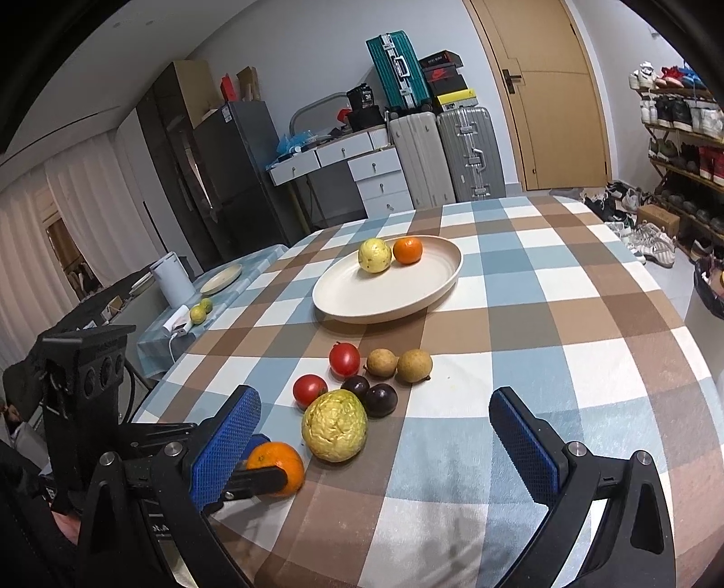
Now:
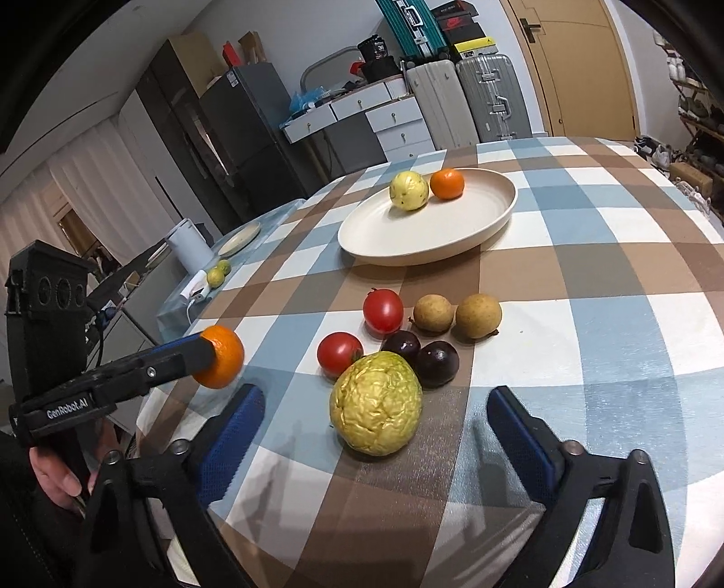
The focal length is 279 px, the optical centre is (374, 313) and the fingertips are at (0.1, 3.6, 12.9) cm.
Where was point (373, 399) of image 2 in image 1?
[331, 419]
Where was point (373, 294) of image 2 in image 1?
[337, 346]
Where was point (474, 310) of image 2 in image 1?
[409, 361]
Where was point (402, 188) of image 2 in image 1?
[368, 254]
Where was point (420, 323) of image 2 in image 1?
[371, 370]
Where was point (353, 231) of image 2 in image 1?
[325, 290]
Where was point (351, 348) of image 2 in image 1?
[318, 387]
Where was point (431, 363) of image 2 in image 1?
[376, 399]
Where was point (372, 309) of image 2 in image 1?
[336, 358]
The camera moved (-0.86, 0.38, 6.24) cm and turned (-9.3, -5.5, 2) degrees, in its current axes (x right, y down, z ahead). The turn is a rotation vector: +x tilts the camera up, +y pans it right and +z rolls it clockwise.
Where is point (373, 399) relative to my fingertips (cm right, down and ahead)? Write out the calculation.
Match in image 1: (331, 419)
Lens distortion: too large to triangulate
Estimated depth ≈ 11.7 cm
Right of the camera ≈ 0.0 cm
Down from the camera ≈ 3.8 cm
Offset = (right, down, depth) − fingertips = (0.0, 3.8, 11.7) − (0.1, 3.6, 12.9) = (-0.1, 0.2, -1.2) cm
Between the fingers? yes
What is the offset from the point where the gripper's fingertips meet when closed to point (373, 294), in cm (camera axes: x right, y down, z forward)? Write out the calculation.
Match in image 1: (337, 346)
Lens distortion: small
Corrected for the turn = (337, 346) rotated by (9.3, 5.5, -2) degrees = (365, 301)
Shift in x = 365 − 373 = -8 px, too small to triangulate
Estimated depth ≈ 20.2 cm
Right of the camera = (x − centre x) × depth / focal length = (373 − 374) × 20.2 / 279 = -0.1 cm
Down from the camera = (y − centre y) × depth / focal length = (294 − 313) × 20.2 / 279 = -1.4 cm
Offset = (right, down, depth) − fingertips = (-0.1, -1.4, 20.2) − (0.1, 3.6, 12.9) = (-0.2, -5.0, 7.3) cm
Between the fingers? no
